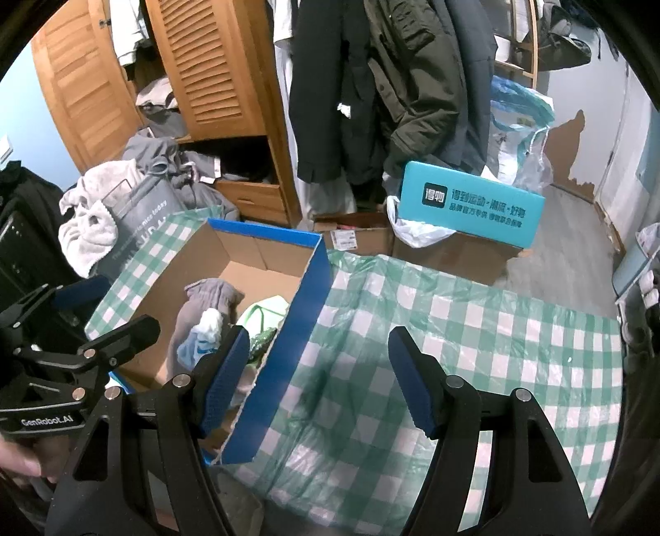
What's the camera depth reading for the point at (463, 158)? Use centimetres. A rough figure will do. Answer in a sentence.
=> The picture puts the point at (463, 158) at a depth of 47 cm.
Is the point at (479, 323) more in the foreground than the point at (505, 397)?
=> no
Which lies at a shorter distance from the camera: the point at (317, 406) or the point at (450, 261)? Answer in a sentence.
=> Depth-wise, of the point at (317, 406) and the point at (450, 261), the nearer is the point at (317, 406).
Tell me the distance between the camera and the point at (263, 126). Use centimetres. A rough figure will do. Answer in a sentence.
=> The point at (263, 126) lies at roughly 68 cm from the camera.
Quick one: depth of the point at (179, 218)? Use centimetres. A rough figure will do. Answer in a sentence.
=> From the viewpoint of this photo, the point at (179, 218) is 59 cm away.
